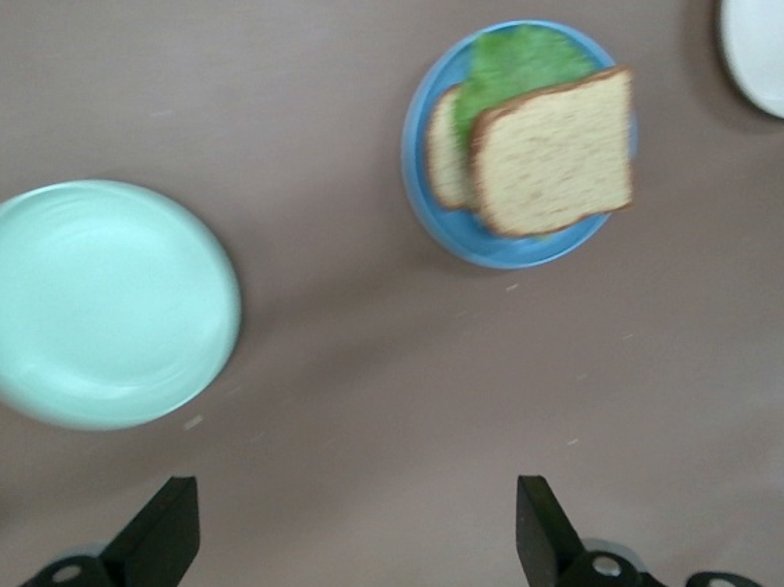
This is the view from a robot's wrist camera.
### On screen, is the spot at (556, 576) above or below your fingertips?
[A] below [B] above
[A] below

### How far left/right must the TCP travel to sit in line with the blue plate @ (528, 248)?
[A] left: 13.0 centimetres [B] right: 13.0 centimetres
[B] right: 13.0 centimetres

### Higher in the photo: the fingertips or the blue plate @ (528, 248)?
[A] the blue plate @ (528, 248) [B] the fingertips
[A] the blue plate @ (528, 248)

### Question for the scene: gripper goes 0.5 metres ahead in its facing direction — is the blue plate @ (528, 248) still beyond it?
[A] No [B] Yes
[A] No

